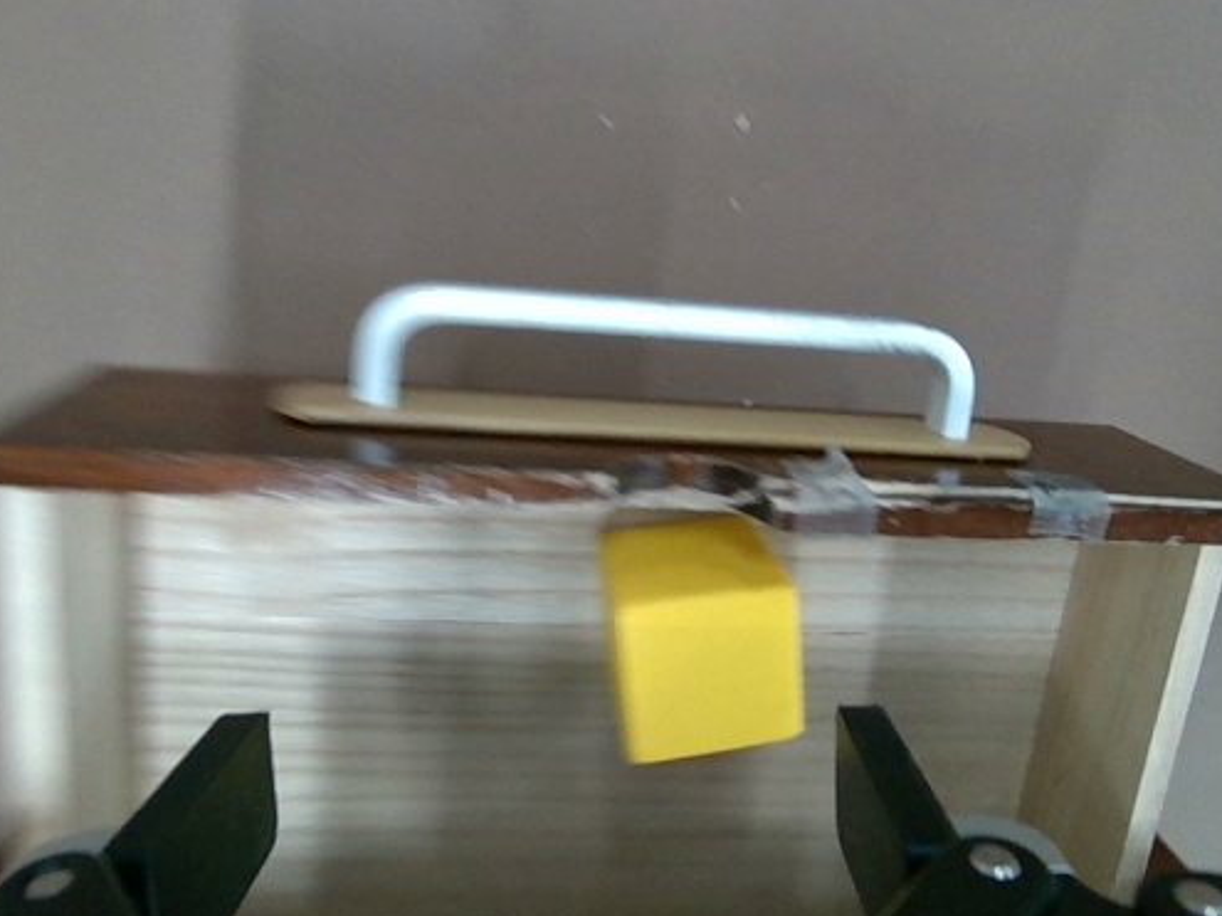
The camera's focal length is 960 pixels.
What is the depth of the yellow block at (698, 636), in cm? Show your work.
Physical span ≈ 4.6 cm
Endpoints: (612, 649), (798, 622)
Span in the image = √((798 − 612)² + (649 − 622)²) = 188 px
Distance from the camera = focal length × physical span / span in the image = 960 × 4.6 / 188 = 23.5 cm
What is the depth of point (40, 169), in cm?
35.4
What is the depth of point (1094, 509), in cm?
23.5
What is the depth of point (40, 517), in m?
0.217
